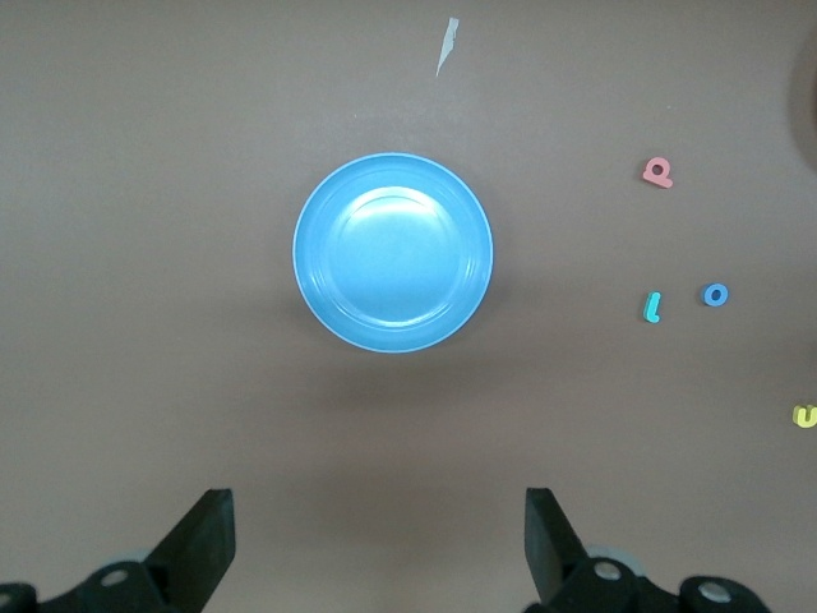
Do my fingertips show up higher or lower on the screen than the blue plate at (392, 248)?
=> In the image, the fingertips appear lower than the blue plate at (392, 248).
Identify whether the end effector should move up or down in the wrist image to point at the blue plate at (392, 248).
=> That's a move up.
